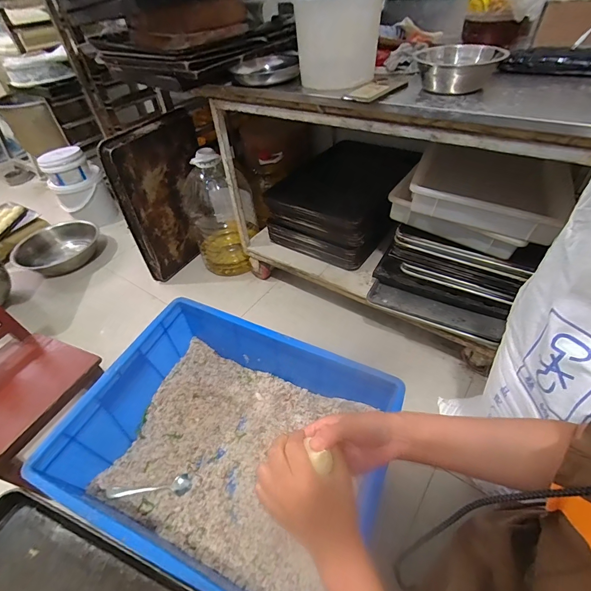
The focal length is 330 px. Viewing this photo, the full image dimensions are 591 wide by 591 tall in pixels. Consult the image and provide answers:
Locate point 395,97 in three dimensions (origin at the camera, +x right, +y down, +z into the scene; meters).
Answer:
(0.204, -0.406, 0.696)

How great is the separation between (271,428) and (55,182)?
1.626 meters

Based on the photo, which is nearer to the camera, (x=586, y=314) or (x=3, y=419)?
(x=586, y=314)

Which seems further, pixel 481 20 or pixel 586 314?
pixel 481 20

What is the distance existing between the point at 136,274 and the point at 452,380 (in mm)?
1386

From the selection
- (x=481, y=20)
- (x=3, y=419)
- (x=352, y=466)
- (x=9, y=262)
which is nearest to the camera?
(x=352, y=466)

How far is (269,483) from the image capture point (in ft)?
1.103

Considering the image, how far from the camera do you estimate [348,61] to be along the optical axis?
0.803 metres

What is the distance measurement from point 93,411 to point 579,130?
932 mm

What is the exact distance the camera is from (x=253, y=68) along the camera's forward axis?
0.961m

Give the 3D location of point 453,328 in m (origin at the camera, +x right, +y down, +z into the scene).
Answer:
(0.441, 0.092, 0.932)

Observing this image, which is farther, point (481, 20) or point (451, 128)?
point (481, 20)

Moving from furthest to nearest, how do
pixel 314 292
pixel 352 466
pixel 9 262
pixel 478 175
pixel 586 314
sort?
pixel 9 262, pixel 314 292, pixel 478 175, pixel 586 314, pixel 352 466

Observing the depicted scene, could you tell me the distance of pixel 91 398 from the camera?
1.882 feet

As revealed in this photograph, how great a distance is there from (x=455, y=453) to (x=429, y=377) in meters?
0.693

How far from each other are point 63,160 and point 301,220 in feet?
3.864

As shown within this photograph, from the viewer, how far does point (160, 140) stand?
1.196 meters

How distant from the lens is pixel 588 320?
466 millimetres

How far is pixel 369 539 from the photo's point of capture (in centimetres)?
56.3

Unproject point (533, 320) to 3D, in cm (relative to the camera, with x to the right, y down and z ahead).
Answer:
(38.8, 4.2, 54.4)

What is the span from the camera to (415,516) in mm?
583

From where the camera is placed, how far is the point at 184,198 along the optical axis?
1246 mm

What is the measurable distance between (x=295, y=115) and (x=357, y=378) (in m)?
0.642
